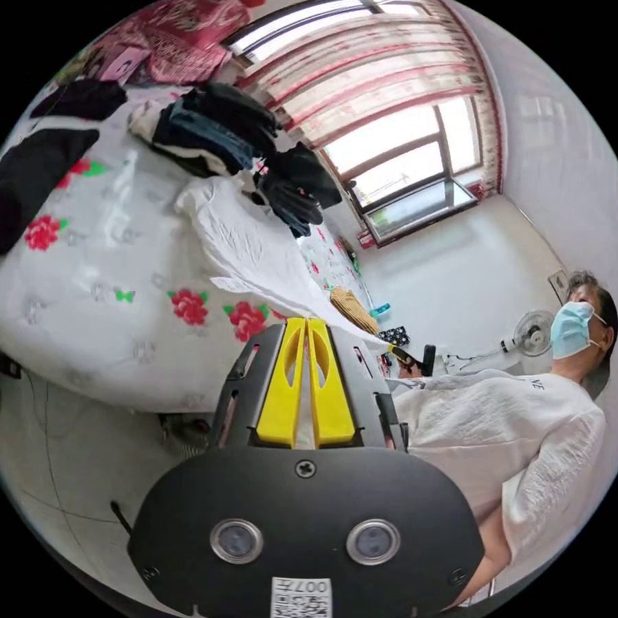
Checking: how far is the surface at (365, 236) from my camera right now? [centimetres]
Close to 219.5 cm.
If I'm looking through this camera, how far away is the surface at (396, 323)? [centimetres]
195.5 cm or so.
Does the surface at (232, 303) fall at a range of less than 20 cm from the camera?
no
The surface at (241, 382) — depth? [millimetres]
Roughly 75 mm from the viewpoint.
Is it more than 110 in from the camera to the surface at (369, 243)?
no
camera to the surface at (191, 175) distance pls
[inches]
Maybe 17.5 in.
